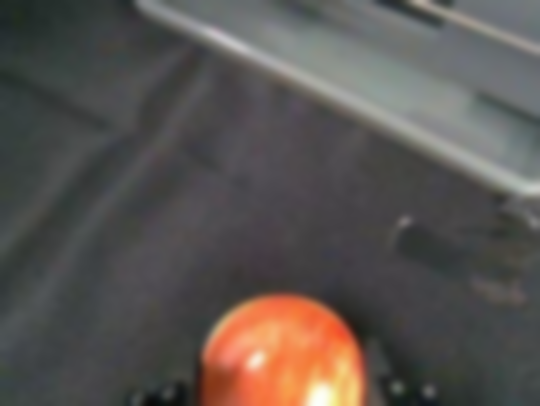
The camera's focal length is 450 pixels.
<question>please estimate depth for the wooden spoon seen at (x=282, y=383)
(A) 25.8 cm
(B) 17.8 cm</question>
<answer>B</answer>
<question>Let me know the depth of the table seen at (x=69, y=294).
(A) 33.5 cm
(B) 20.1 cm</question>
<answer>B</answer>
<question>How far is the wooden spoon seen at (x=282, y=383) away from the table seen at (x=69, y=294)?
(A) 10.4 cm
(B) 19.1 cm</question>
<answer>A</answer>
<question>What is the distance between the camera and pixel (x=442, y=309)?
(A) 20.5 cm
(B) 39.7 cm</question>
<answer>A</answer>
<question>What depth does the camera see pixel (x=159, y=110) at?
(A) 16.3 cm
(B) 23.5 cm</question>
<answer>B</answer>
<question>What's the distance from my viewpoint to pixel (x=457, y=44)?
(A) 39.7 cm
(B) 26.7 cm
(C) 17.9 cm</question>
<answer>C</answer>
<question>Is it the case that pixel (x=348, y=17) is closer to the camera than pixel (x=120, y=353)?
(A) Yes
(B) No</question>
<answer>B</answer>
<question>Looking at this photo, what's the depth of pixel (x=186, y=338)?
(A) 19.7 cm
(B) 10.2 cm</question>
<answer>A</answer>
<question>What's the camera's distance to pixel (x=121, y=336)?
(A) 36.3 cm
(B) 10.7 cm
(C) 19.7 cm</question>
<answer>C</answer>
